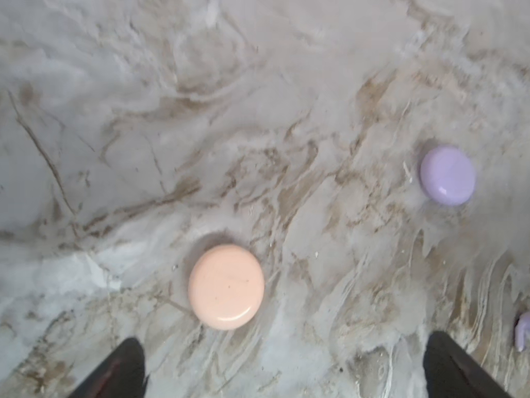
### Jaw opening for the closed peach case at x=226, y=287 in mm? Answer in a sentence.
It's about 49 mm across.

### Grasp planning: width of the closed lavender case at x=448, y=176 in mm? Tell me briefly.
About 51 mm, judging by the image.

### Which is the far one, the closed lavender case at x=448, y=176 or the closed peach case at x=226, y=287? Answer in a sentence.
The more distant is the closed lavender case.

